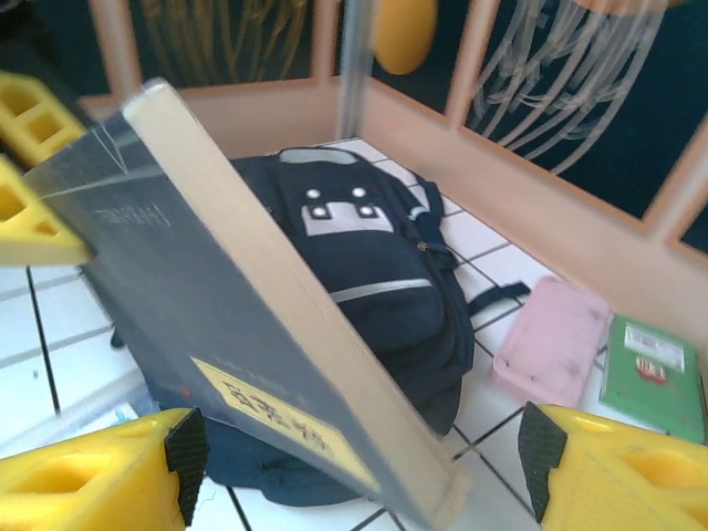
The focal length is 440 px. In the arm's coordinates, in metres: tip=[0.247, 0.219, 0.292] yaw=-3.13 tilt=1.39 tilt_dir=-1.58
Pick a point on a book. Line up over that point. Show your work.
Book: pixel (217, 306)
Spot straight below the gripper: (363, 431)
Gap right in the image: about -0.035 m
Gap up in the image: about 0.022 m
Image right, in the arm's axes = (cos(yaw), sin(yaw)) = (cos(-3.13), sin(-3.13)) = (-1.000, -0.012)
Image up, in the arm's axes = (-sin(yaw), cos(yaw)) = (0.012, -1.000)
Move = gap right * image right + gap up * image up = -0.035 * (-1.000, -0.012) + 0.022 * (0.012, -1.000) = (0.035, -0.022) m
Goal = tip + move = (0.247, 0.219) + (0.035, -0.022) = (0.282, 0.197) m
Length of the move = sqrt(0.035^2 + (-0.022)^2) = 0.041 m
Already lined up (within 0.02 m)? 0.041 >= 0.02, so no
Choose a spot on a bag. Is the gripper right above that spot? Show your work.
Bag: pixel (372, 243)
Spot straight below the gripper: (363, 431)
Gap right in the image: about 0.038 m
Gap up in the image: about 0.347 m
Image right, in the arm's axes = (cos(yaw), sin(yaw)) = (cos(-3.13), sin(-3.13)) = (-1.000, -0.012)
Image up, in the arm's axes = (-sin(yaw), cos(yaw)) = (0.012, -1.000)
Move = gap right * image right + gap up * image up = 0.038 * (-1.000, -0.012) + 0.347 * (0.012, -1.000) = (-0.034, -0.347) m
Goal = tip + move = (0.247, 0.219) + (-0.034, -0.347) = (0.213, -0.128) m
Length of the move = sqrt((-0.034)^2 + (-0.347)^2) = 0.349 m
Lined up (within 0.02 m)? 0.349 >= 0.02, so no
